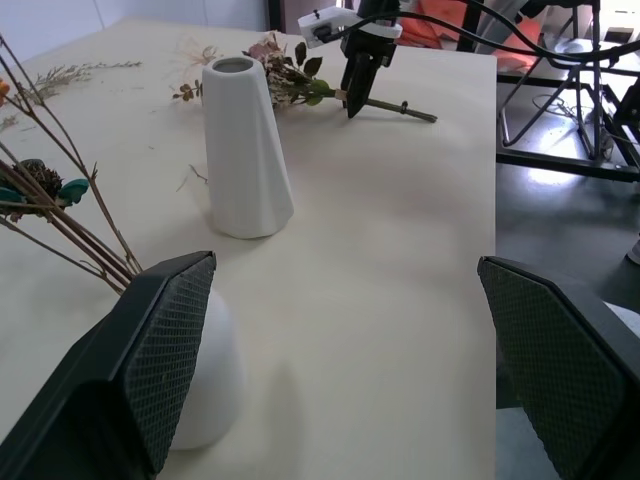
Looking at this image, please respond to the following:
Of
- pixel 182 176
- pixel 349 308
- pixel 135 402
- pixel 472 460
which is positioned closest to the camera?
pixel 135 402

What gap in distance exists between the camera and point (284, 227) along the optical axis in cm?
36.9

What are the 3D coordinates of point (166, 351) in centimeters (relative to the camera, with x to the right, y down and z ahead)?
(-2.7, 2.0, 7.0)

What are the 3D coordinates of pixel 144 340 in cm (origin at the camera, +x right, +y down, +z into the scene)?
(-2.8, 1.6, 6.3)

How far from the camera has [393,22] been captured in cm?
42.1

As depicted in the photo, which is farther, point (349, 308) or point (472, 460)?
point (349, 308)

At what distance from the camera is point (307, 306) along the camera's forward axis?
0.30 meters

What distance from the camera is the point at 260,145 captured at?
30.9 centimetres

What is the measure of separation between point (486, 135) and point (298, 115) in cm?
24.7

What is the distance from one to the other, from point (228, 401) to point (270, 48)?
0.46 metres

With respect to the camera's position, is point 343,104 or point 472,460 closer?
point 472,460

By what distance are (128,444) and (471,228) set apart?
1.139ft

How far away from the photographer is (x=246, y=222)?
0.35 metres

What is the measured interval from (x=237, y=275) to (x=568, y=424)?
28.6cm

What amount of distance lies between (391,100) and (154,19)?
66.9 cm

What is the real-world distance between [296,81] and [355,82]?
0.261ft

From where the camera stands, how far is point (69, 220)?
0.576 feet

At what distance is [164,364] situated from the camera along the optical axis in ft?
0.23

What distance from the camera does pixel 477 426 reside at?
233 mm

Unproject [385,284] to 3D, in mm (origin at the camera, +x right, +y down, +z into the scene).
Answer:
(53, 34, 315)

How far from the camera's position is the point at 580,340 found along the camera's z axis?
0.07 m

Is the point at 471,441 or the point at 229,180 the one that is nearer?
the point at 471,441

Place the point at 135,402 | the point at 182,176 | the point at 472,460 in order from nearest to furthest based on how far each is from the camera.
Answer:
the point at 135,402, the point at 472,460, the point at 182,176
